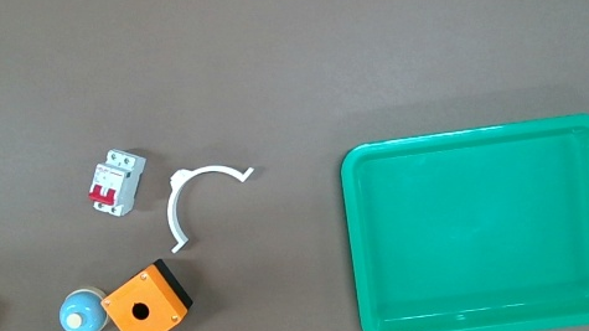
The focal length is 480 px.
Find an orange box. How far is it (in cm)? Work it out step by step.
Location: (151, 304)
Edge pixels: (130, 280), (166, 330)
Size in the image = √((166 - 130)² + (330 - 280)²) = 62 px
Real size ≈ 7.6 cm
Distance from the camera = focal length × real size / size in the image = 480 × 7.6 / 62 = 58.8 cm
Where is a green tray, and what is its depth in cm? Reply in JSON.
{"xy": [484, 229], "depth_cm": 62.1}
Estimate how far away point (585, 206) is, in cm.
61.0
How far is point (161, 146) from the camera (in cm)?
63.8
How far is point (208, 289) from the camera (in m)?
0.649
